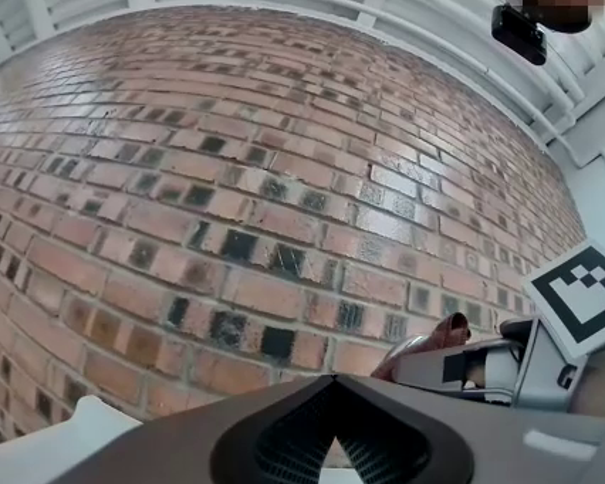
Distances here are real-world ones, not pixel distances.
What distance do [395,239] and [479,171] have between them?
1.518 feet

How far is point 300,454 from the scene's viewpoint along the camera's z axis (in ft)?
0.207

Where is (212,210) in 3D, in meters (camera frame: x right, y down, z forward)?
(-0.146, -0.053, 0.345)

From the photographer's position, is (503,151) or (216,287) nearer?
(216,287)

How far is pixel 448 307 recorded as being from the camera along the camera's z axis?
0.331 meters

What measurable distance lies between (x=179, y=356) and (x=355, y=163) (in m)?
0.459

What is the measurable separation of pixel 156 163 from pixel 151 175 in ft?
0.089

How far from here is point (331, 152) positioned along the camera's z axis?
17.19 inches

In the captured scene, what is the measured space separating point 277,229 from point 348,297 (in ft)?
0.511

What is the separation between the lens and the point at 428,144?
1.710ft

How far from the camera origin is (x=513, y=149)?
0.704 meters

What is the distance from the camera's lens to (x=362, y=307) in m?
0.313

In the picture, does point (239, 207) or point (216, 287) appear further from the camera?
point (239, 207)

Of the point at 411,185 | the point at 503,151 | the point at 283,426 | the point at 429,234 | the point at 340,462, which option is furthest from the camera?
the point at 503,151

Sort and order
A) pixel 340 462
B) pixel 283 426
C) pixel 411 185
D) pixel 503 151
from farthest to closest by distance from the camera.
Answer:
pixel 503 151
pixel 411 185
pixel 340 462
pixel 283 426

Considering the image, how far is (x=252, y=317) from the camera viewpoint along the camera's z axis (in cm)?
28.6

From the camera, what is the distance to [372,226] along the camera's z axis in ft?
1.233

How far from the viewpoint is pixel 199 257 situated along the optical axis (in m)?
0.311

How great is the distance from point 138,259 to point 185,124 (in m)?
0.300

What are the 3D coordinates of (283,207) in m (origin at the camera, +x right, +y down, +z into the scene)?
(-0.032, -0.057, 0.365)

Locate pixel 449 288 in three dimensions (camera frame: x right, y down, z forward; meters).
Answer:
(0.282, 0.084, 0.348)

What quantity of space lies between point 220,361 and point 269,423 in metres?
0.243

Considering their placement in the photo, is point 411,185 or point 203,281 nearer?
point 203,281
